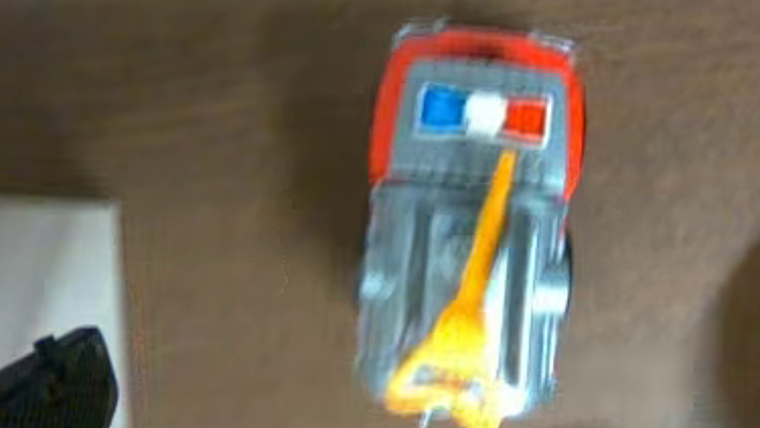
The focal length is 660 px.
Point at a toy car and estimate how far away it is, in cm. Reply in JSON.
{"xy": [481, 86], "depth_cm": 15.4}
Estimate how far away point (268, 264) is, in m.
0.220
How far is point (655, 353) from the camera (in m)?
0.212
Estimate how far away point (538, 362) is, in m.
0.152
